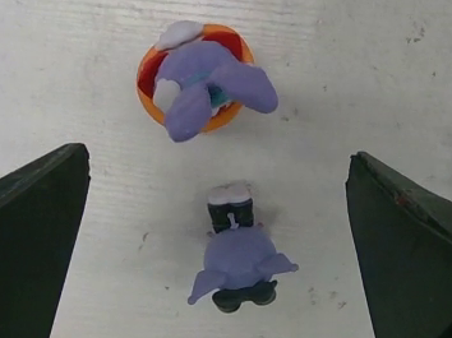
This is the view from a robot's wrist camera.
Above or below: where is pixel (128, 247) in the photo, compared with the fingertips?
below

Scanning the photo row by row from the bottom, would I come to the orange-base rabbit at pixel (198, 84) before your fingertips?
no

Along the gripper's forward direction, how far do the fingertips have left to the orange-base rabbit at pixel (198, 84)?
3.1 centimeters

